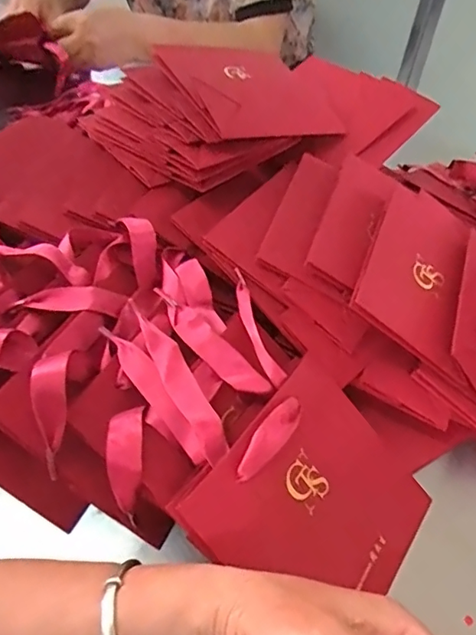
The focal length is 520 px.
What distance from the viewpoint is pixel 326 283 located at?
38.9 centimetres

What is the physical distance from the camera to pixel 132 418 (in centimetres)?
30.5

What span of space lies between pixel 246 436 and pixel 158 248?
0.16 meters

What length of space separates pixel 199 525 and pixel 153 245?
0.20 metres

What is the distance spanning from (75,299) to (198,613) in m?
0.20

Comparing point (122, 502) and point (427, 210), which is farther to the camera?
point (427, 210)

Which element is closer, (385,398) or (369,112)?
(385,398)

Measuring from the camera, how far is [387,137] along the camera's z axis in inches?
19.72

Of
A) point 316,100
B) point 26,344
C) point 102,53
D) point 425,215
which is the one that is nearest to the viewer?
point 26,344

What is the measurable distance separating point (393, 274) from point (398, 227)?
47mm

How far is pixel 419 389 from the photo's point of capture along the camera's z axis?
0.39 m

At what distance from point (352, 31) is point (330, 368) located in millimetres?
1534

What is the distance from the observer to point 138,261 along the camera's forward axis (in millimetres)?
377

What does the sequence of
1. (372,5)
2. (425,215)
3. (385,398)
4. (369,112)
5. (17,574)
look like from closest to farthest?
(17,574)
(385,398)
(425,215)
(369,112)
(372,5)

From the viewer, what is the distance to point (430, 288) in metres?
0.40

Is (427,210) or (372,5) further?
(372,5)

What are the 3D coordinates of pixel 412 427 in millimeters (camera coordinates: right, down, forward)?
(131, 83, 392)

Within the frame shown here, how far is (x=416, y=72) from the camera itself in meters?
1.30

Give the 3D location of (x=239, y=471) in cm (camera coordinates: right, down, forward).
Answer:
(0.1, 8.5, 28.9)

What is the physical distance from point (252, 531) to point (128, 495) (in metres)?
0.07

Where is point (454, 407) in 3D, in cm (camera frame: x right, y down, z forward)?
(16.0, 6.7, 38.6)

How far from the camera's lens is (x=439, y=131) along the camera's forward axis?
47.88 inches

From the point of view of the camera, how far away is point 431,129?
1217 mm
